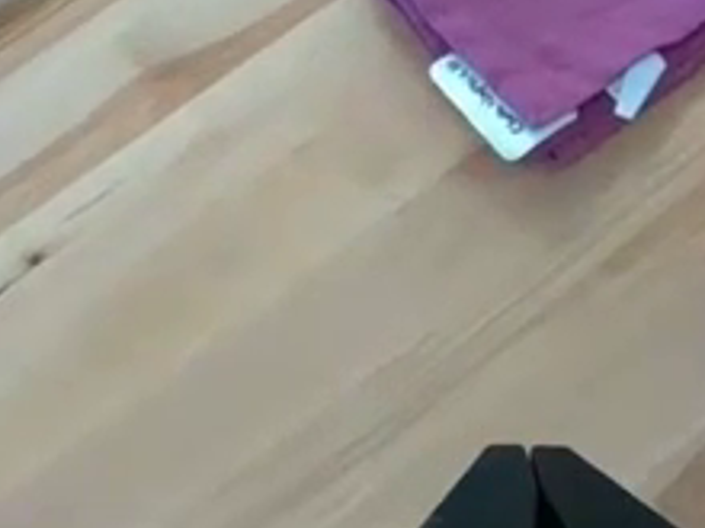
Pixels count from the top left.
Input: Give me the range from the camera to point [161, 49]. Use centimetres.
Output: 44.0 centimetres.
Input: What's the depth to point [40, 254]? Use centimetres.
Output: 42.2 centimetres.
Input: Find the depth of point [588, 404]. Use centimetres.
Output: 36.8 centimetres.
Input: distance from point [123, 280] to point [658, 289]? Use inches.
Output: 8.1 inches.
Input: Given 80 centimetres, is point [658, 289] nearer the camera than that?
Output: Yes.
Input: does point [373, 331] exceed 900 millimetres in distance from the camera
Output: No.
